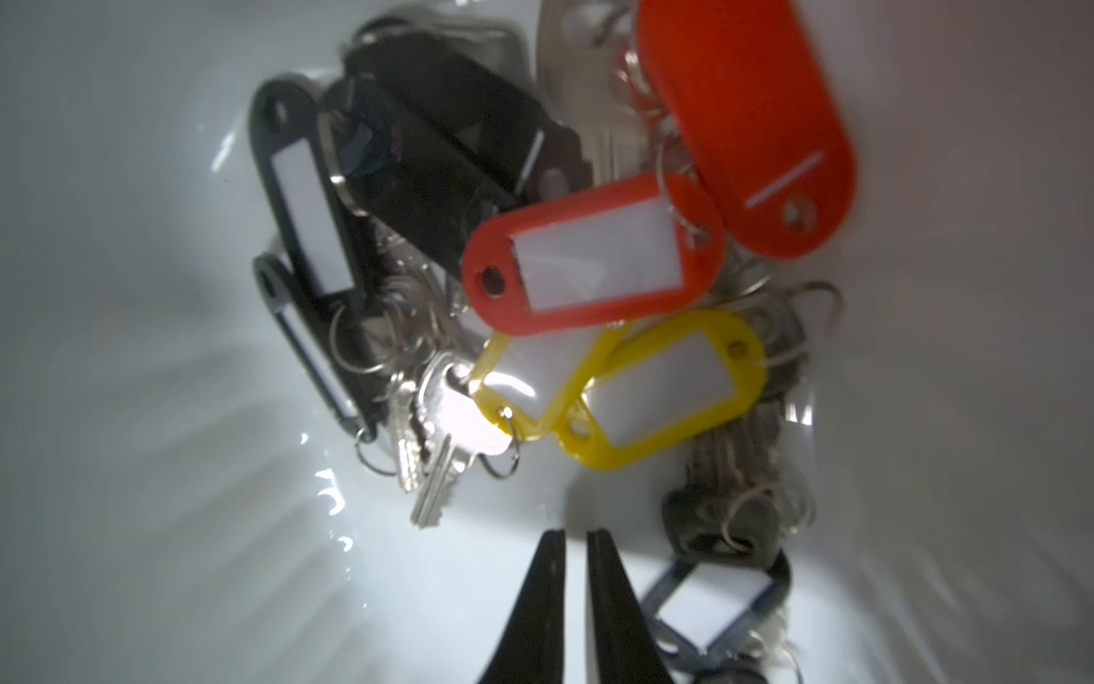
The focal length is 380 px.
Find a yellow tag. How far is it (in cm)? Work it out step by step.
Location: (681, 378)
Endpoints: (555, 432), (760, 342)
Size in pixels = √((760 − 555)² + (432 − 342)²) = 224 px
True size ≈ 4.6 cm
Depth = focal length × true size ÷ size in pixels = 380 × 4.6 ÷ 224 = 7.8 cm
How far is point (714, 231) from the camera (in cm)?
6.4
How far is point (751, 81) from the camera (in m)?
0.06
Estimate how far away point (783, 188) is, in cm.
6.4
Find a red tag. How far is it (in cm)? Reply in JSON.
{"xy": [731, 69], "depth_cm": 6.1}
